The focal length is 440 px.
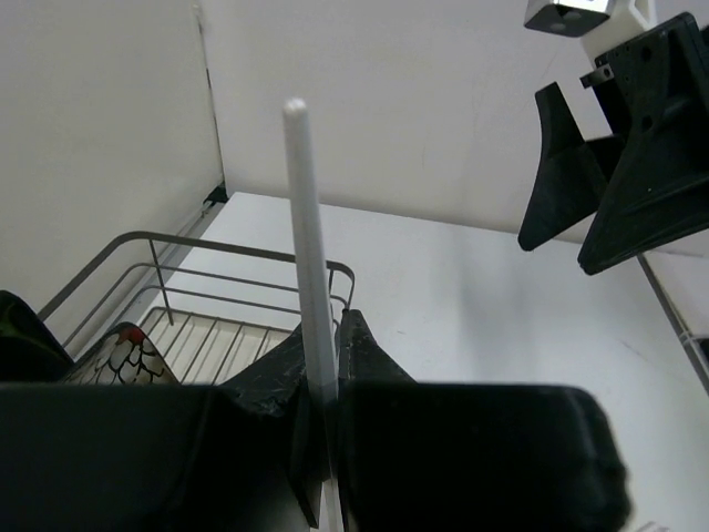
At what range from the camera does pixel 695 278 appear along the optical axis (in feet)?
2.194

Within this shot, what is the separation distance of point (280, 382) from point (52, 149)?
455 millimetres

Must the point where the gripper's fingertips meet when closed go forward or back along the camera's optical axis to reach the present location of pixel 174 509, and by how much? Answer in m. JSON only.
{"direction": "back", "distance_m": 0.117}

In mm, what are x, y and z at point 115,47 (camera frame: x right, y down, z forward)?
(-263, -245, 473)

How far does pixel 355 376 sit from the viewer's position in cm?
8.7

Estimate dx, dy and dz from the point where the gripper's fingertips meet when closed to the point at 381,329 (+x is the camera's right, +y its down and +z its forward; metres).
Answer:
(0.041, 0.060, 0.408)

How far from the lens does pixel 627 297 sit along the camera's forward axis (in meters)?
0.636

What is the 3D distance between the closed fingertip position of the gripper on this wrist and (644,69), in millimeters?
204

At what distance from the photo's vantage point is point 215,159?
760 millimetres

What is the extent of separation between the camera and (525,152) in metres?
0.656

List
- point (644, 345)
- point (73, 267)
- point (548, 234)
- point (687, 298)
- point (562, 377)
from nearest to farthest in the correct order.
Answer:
point (548, 234), point (73, 267), point (562, 377), point (644, 345), point (687, 298)

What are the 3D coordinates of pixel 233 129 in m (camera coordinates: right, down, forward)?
(-0.205, -0.237, 0.731)

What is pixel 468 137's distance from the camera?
0.660m

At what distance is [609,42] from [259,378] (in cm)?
30.4

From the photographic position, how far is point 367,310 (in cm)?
58.1

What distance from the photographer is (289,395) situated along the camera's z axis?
3.01 inches

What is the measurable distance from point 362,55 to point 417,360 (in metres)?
0.428

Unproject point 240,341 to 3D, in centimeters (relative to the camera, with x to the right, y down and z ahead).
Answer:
(-12.7, 8.0, 48.6)

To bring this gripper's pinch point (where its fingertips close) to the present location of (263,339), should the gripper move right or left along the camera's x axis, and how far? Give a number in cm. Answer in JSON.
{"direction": "left", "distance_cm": 9.5}

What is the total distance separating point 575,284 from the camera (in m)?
0.649

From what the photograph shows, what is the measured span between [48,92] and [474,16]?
0.494 m

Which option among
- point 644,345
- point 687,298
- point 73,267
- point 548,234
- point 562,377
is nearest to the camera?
point 548,234

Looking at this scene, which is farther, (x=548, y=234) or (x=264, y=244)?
(x=264, y=244)

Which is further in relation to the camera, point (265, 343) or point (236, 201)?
point (236, 201)

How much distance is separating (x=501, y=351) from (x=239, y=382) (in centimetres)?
50.7

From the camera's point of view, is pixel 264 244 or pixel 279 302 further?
pixel 264 244

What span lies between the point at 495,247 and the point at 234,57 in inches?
19.81
